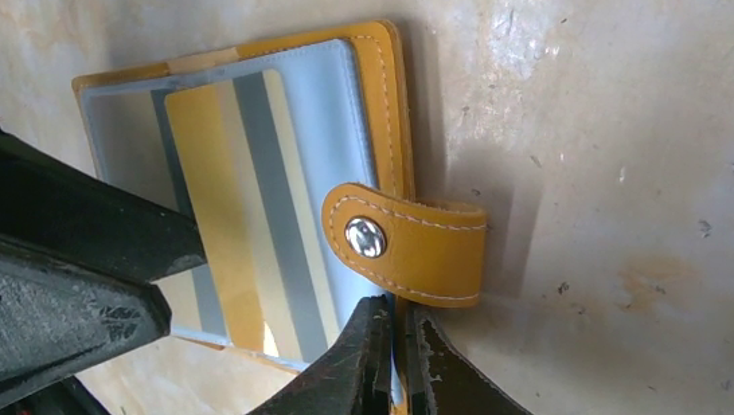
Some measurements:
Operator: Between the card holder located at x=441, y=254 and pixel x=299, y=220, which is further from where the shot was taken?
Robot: Pixel x=299, y=220.
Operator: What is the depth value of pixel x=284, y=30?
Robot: 6.3in.
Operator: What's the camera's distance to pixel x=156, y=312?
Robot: 5.7in.
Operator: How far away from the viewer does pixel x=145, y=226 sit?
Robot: 7.6in.
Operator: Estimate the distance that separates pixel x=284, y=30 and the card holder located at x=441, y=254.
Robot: 3.0in.
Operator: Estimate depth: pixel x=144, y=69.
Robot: 8.0in.
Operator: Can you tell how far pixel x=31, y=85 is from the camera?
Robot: 11.0in.
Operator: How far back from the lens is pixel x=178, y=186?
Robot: 7.7in.
